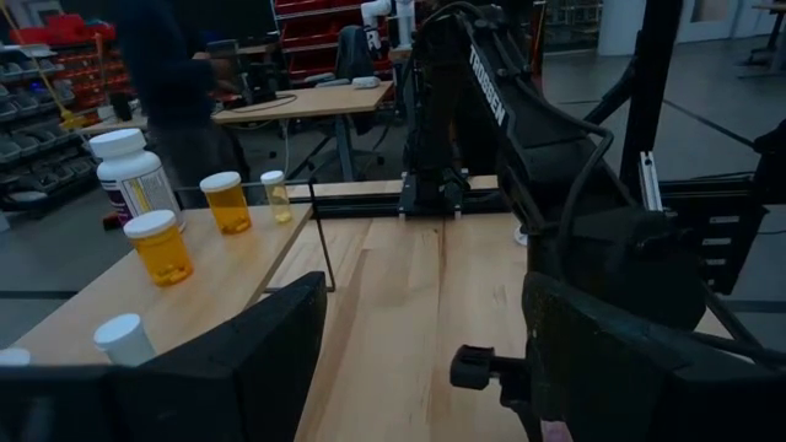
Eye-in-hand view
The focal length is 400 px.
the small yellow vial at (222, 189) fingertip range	415 mm
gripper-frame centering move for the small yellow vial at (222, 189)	left by 212 mm / down by 64 mm
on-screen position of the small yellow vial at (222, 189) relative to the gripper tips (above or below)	above
